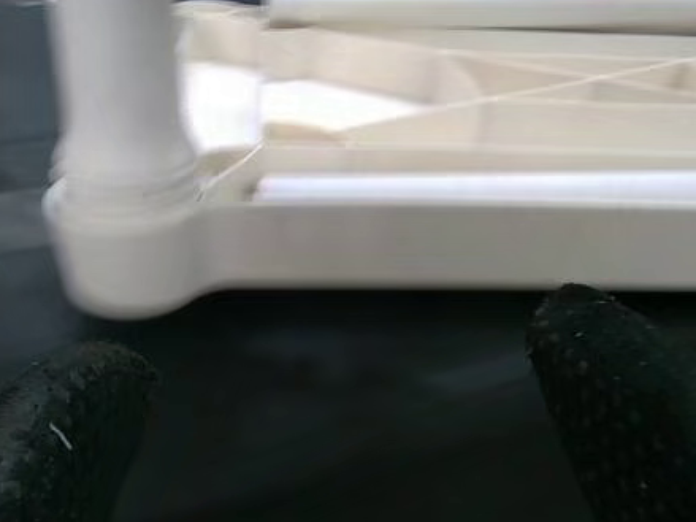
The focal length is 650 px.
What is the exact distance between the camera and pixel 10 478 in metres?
0.060

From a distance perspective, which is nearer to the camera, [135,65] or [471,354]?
[135,65]

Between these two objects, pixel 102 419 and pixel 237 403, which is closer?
pixel 102 419

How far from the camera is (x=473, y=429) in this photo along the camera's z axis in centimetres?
21.9

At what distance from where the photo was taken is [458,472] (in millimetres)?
221

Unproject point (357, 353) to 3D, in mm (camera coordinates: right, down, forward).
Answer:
(3, 33, 231)

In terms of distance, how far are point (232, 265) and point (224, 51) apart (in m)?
0.251

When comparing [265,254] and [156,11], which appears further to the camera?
[265,254]

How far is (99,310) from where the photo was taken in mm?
213

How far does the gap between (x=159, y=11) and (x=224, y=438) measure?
12.3 cm

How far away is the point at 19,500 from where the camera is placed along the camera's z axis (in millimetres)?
59

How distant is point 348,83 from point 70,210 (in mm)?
254

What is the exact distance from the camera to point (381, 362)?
22.9cm

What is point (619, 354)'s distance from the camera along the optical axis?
8.2 centimetres

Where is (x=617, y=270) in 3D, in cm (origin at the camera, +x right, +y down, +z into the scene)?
(9.8, 0.4, 25.0)

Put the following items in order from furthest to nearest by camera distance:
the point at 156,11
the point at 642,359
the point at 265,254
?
the point at 265,254, the point at 156,11, the point at 642,359

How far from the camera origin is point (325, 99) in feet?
1.289

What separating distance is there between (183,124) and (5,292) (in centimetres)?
10.5

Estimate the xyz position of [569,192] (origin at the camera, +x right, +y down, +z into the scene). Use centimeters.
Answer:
(7.7, -2.4, 24.1)

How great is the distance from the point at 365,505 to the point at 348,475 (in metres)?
0.015

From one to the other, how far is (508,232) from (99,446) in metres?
0.183

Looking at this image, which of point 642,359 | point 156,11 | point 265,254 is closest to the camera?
point 642,359

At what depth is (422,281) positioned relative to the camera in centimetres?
24.3
